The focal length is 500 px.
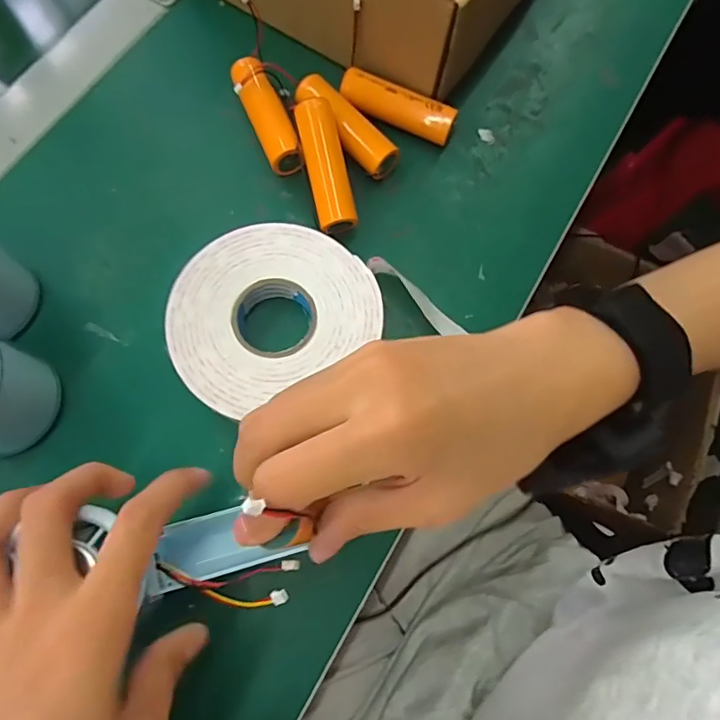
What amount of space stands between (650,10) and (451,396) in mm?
390

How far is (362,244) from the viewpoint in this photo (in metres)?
0.30

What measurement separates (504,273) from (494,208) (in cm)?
4.6

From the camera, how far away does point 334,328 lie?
10.25 inches

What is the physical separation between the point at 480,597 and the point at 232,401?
23.8 cm

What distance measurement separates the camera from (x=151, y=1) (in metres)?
0.34

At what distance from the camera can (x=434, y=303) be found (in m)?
0.29

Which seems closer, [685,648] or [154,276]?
[685,648]

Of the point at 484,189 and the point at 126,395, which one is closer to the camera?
the point at 126,395

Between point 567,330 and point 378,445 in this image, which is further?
point 567,330

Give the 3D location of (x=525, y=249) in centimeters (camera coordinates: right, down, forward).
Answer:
(10.1, -6.7, 30.5)

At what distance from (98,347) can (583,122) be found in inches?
13.01

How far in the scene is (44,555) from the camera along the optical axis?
0.17 metres

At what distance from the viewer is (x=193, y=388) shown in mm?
247

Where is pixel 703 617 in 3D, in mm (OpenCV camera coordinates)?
(128, 96, 188)

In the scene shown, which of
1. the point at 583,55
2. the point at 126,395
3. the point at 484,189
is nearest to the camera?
the point at 126,395

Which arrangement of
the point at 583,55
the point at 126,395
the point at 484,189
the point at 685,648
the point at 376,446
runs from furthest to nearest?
the point at 583,55 > the point at 484,189 > the point at 126,395 > the point at 685,648 > the point at 376,446

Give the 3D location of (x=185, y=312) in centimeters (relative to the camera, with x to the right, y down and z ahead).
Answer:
(-8.9, -2.4, 25.7)

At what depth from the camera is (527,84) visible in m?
0.34

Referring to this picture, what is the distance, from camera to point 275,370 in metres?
0.25

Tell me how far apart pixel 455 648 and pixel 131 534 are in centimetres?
25.0

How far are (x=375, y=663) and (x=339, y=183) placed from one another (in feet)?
1.11

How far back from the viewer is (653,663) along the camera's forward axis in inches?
7.29
